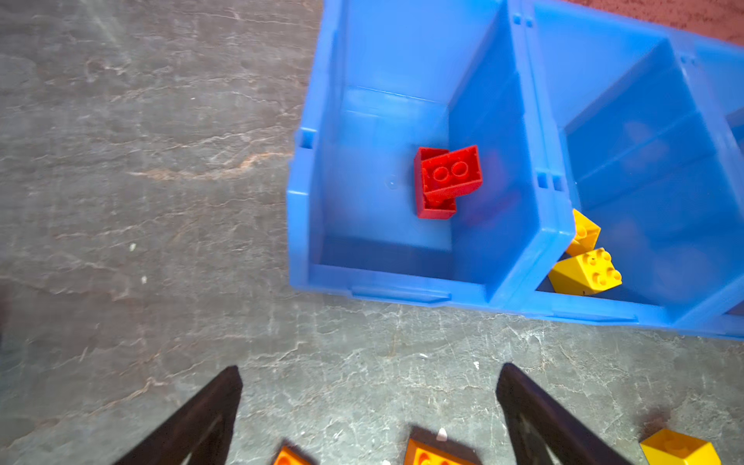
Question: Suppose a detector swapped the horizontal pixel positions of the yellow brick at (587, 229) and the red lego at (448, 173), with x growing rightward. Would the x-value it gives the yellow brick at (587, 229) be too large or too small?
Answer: Too small.

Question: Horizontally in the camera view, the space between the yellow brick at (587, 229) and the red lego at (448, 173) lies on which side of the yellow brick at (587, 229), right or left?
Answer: Left.

